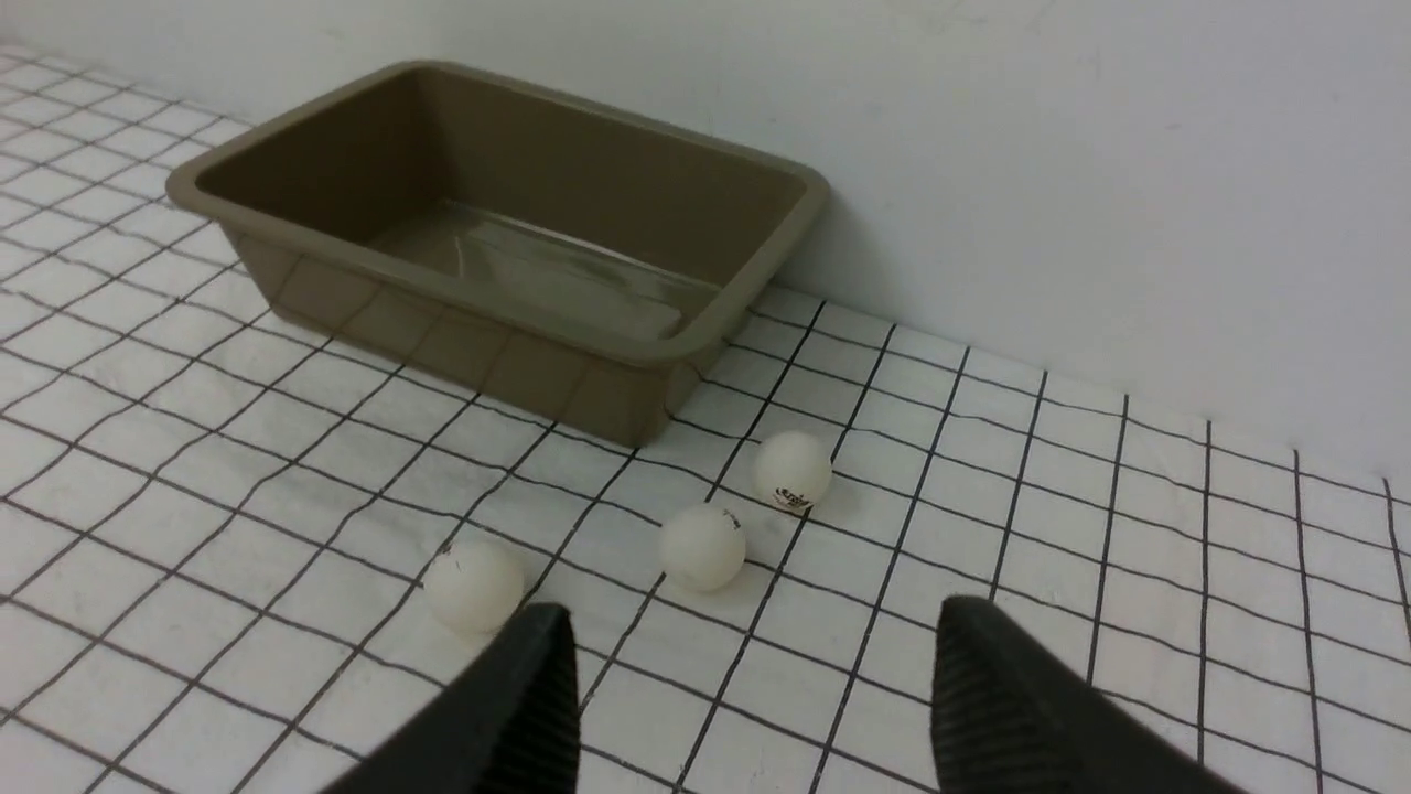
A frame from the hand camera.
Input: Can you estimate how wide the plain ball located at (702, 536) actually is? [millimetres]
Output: approx. 36 millimetres
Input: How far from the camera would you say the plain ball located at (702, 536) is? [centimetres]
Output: approx. 41.0 centimetres
